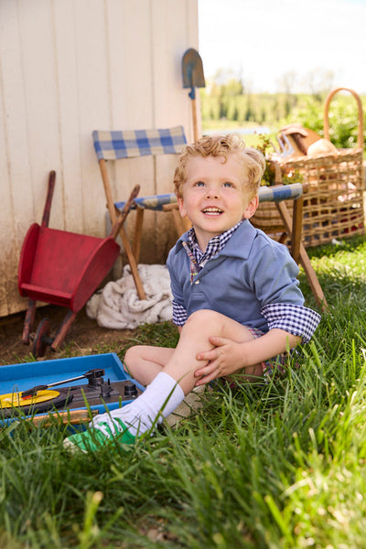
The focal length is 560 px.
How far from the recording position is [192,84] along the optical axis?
4379 millimetres

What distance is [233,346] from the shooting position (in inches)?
69.5

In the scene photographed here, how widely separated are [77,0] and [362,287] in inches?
101

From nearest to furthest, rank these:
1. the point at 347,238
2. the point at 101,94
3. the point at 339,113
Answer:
the point at 101,94 < the point at 347,238 < the point at 339,113

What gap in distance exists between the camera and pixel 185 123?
15.0 feet

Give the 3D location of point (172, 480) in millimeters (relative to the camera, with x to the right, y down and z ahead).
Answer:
(-24, 469, 1271)

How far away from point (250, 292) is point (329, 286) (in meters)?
1.57

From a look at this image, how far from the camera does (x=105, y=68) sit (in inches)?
153

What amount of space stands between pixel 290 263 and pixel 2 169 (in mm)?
2110

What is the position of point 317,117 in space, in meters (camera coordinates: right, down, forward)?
(2.23, -2.62, 9.33)

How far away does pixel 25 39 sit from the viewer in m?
3.37

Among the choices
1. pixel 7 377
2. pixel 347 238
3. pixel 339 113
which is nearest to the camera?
pixel 7 377

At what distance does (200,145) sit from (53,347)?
1613 millimetres

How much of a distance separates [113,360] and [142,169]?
2240 millimetres

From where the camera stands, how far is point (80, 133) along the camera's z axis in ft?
12.4

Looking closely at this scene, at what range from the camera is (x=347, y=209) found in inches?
206

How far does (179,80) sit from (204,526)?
389 centimetres

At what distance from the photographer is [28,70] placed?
3.42 m

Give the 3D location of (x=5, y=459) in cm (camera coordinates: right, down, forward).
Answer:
(-44, 46, 138)

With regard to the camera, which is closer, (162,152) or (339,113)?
(162,152)

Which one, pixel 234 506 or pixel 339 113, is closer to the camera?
pixel 234 506

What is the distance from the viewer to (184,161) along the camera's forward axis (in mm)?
2033
